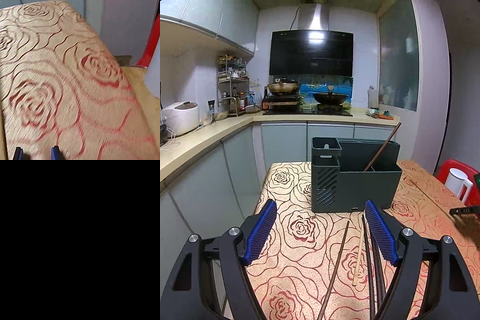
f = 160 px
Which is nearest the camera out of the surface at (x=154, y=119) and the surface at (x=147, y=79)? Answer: the surface at (x=154, y=119)
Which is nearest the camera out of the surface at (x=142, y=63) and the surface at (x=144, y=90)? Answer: the surface at (x=144, y=90)
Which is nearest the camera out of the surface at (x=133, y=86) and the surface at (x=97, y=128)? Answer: the surface at (x=97, y=128)
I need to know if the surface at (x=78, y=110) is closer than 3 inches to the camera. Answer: no
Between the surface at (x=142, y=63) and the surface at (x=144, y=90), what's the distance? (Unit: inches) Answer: roughly 7.0 inches
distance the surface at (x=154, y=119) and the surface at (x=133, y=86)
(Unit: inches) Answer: roughly 5.2 inches
